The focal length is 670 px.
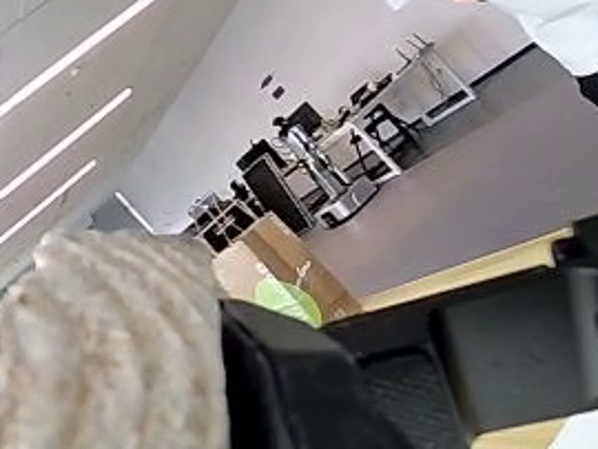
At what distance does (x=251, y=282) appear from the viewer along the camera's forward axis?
53.87 inches

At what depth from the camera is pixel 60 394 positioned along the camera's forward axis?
0.060 meters

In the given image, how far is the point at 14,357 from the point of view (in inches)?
2.42

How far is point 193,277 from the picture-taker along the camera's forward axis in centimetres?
7.9

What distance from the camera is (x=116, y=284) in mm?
73
